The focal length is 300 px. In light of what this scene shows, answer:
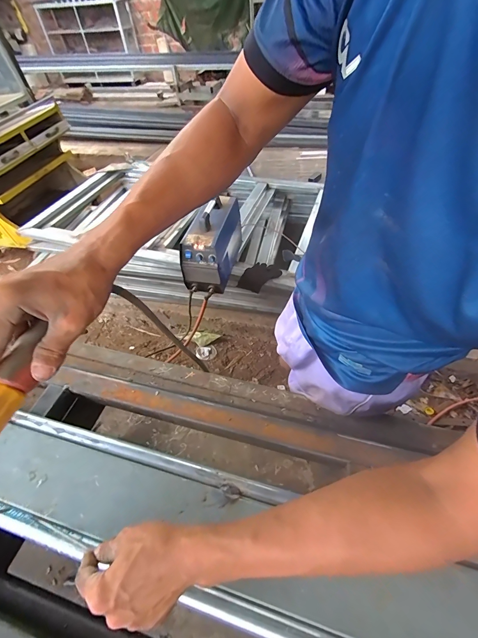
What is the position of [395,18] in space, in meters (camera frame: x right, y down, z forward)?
(0.096, -0.185, 0.186)

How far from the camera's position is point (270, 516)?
0.953 feet

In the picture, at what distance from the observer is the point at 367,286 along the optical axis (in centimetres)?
32.0

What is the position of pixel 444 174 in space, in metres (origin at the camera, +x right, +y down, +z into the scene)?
(0.125, -0.088, 0.183)

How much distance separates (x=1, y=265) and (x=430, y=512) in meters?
2.92

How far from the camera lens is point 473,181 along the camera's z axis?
0.17 metres

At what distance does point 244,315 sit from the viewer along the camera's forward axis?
1535 mm

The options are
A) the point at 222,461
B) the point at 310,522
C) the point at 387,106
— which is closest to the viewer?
the point at 387,106

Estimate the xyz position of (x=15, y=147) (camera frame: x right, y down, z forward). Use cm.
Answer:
(-143.7, -110.2, 193.4)

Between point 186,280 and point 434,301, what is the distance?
3.480 ft

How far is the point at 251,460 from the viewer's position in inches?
22.39

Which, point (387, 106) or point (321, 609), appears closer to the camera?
point (387, 106)

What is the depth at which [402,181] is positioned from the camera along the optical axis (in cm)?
21.3

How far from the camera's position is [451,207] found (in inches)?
7.40

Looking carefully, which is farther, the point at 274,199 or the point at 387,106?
the point at 274,199

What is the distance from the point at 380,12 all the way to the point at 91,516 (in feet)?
1.81

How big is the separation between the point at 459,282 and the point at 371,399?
35.4cm

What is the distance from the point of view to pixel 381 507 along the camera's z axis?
254mm

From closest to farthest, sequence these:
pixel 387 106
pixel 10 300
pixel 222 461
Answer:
pixel 387 106 < pixel 10 300 < pixel 222 461

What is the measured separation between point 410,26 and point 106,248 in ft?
0.88

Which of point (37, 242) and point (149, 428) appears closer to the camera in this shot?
point (149, 428)

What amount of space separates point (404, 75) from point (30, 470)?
581 mm

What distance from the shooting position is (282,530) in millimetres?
274
